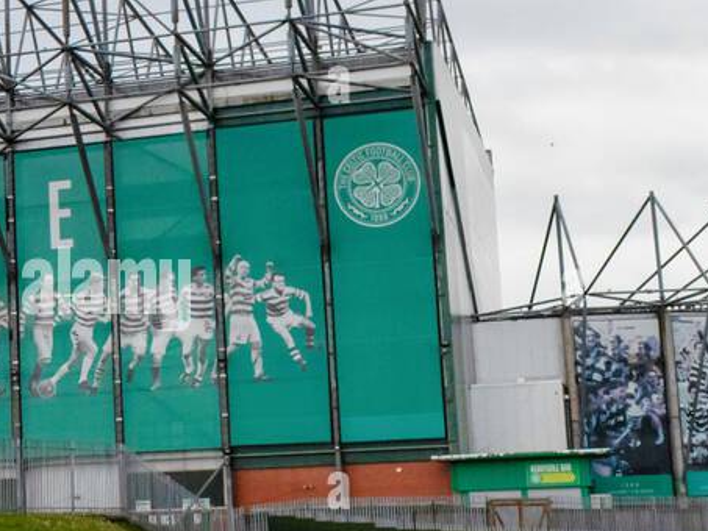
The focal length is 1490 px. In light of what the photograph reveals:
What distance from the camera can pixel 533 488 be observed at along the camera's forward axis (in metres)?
40.3

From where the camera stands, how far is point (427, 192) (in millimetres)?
49652

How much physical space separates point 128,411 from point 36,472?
11197 millimetres

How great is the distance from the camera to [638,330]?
54013 mm

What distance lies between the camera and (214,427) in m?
49.2

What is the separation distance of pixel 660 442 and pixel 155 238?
18.6 meters

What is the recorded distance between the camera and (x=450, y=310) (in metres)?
49.7

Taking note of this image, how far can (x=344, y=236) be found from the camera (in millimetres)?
49786

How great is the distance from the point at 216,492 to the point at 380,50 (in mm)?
15344

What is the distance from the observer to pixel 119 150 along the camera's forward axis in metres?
51.1

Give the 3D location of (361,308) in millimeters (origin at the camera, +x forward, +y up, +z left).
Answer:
(49219, -1405, -219)

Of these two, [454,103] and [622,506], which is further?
[454,103]

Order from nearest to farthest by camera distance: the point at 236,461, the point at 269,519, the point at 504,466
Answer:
the point at 269,519
the point at 504,466
the point at 236,461

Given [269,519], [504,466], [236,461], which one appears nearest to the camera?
[269,519]

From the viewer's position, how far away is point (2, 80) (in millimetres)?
47500

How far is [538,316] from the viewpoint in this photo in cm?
5322

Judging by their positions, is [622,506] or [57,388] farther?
[57,388]

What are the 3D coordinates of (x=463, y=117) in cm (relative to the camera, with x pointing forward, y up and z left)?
(5992, 569, -412)

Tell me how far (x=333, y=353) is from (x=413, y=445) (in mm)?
3924

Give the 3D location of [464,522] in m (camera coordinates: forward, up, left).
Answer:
(33.56, -5.70, -2.43)

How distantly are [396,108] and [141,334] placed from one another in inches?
442

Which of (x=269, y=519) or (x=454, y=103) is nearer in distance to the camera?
(x=269, y=519)

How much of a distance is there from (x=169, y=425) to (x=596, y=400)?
14.9 meters
